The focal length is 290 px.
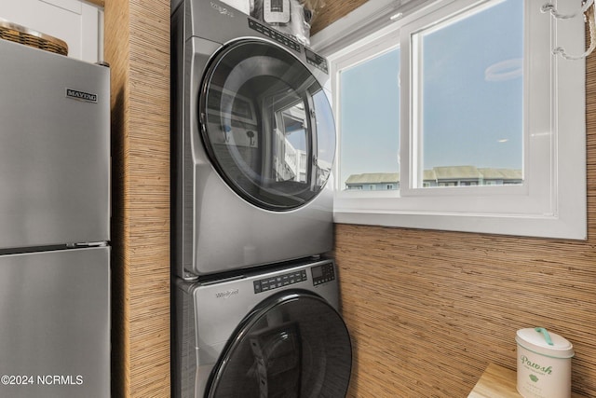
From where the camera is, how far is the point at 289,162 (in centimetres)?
110

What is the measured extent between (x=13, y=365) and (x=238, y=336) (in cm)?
54

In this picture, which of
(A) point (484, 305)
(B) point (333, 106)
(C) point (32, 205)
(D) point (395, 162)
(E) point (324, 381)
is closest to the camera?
(C) point (32, 205)

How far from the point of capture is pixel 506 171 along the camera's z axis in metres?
1.03

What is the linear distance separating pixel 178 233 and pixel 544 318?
3.74 ft

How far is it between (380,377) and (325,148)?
3.33ft

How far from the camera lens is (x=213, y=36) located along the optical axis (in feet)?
2.99

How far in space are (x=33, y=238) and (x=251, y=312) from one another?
627 millimetres

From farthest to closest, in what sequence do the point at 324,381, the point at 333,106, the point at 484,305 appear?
the point at 333,106 > the point at 324,381 > the point at 484,305

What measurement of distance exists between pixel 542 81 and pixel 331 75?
40.4 inches

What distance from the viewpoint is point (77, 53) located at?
145cm

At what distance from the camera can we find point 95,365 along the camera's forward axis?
2.69 feet

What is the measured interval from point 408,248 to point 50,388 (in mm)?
1186

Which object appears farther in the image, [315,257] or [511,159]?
[315,257]

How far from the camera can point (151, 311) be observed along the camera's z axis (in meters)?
0.88

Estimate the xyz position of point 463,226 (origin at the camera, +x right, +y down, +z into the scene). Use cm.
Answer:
(56, 9, 98)

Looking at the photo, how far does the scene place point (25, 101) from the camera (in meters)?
0.72

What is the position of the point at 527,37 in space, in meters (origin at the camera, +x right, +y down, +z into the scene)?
(0.76, -0.53, 0.95)

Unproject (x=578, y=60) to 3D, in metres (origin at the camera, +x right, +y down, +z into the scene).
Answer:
(0.77, -0.38, 0.79)

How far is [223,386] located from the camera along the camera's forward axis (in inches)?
34.0

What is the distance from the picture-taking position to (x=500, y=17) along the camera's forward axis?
41.9 inches

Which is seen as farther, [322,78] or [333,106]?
[333,106]

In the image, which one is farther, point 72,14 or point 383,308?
point 72,14
